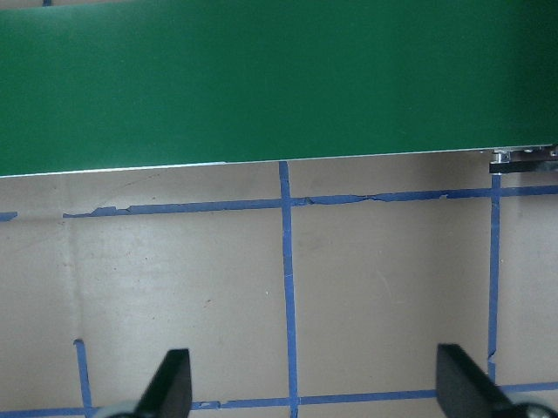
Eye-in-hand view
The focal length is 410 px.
Query: From where this photo was taken, how far away is pixel (29, 32) in centimeters?
Result: 36.5
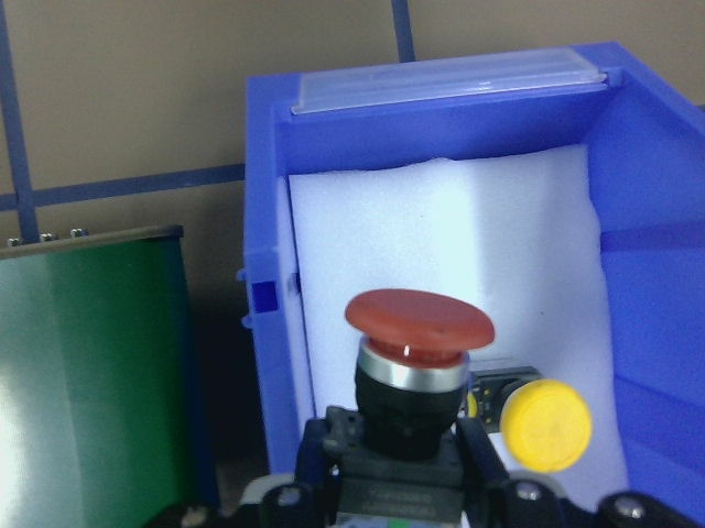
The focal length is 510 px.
Query: From where this photo was taken, how far away is pixel (336, 381) in centimeters?
Result: 28.0
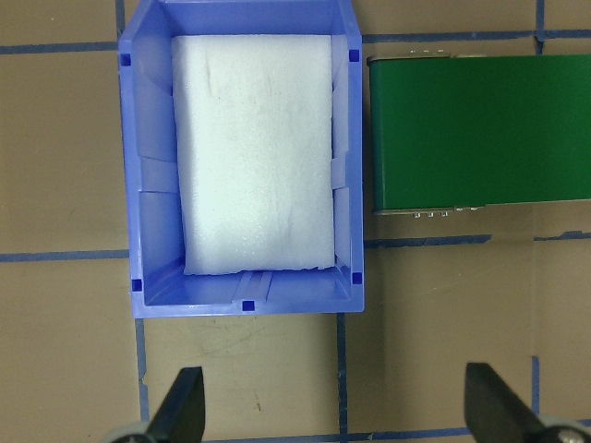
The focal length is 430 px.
Query: From where this photo was taken, how far away is pixel (449, 385) in centimeters?
Result: 52.8
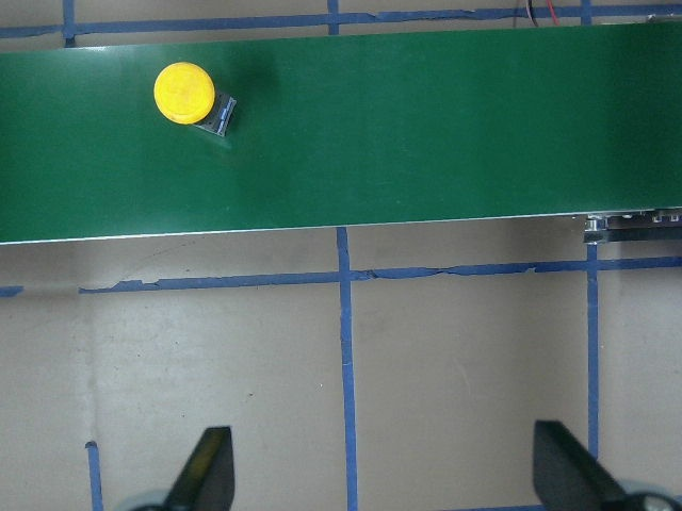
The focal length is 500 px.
Query: From where this photo was taken, how far away is pixel (166, 46) in centimeters?
Result: 38.9
